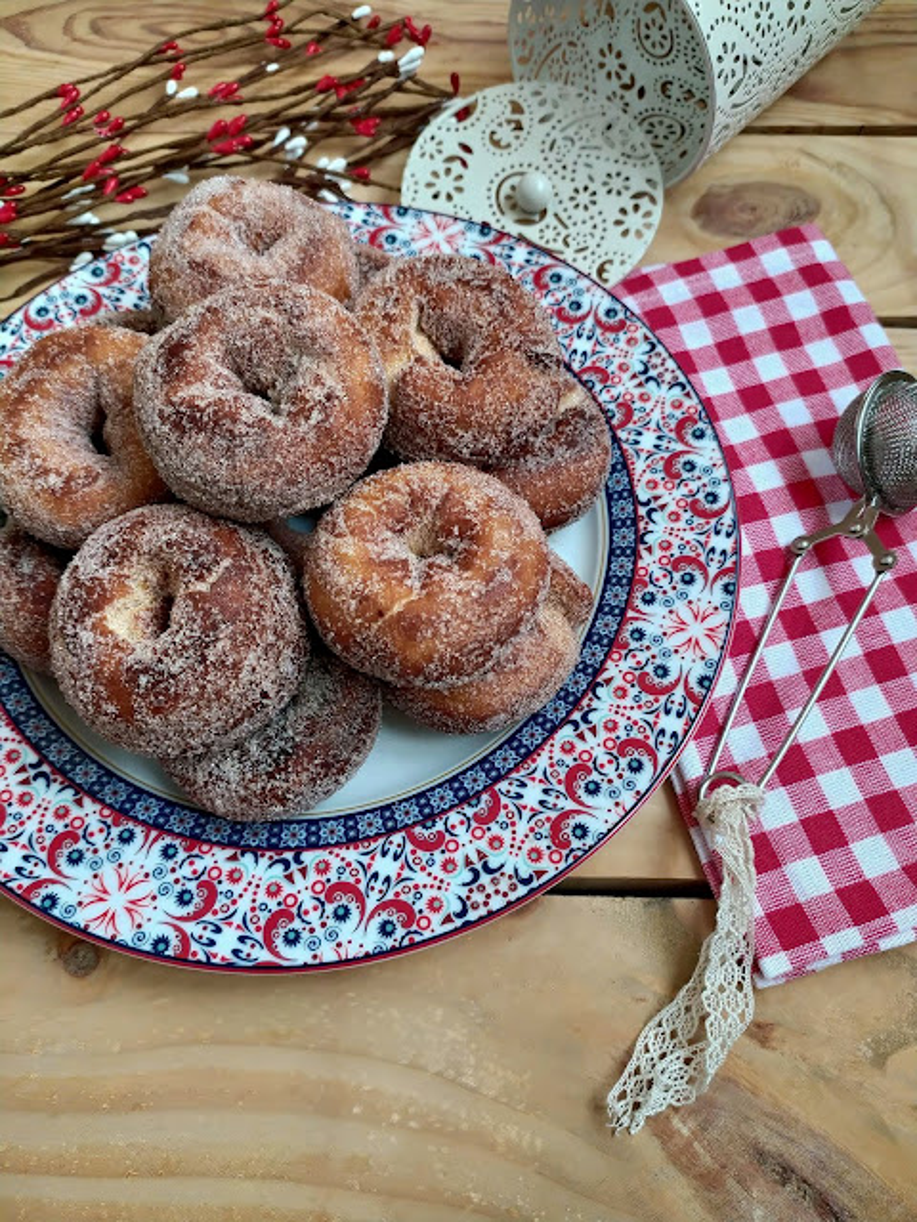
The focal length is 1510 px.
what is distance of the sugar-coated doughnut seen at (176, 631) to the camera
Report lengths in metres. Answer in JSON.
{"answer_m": 0.411}
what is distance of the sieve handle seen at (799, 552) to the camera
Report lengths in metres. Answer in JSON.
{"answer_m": 0.507}
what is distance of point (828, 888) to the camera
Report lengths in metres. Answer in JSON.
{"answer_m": 0.460}
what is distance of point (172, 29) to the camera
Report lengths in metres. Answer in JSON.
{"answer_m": 0.626}
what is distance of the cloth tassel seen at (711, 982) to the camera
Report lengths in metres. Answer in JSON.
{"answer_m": 0.442}
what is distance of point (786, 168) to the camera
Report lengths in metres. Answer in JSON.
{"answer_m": 0.609}
